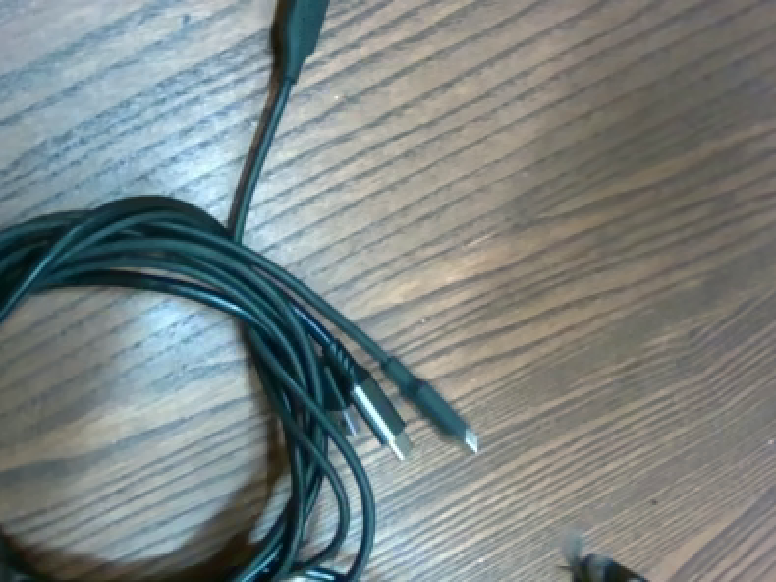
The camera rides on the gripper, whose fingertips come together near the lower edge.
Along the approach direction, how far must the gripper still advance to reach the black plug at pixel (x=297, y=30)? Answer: 0.16m
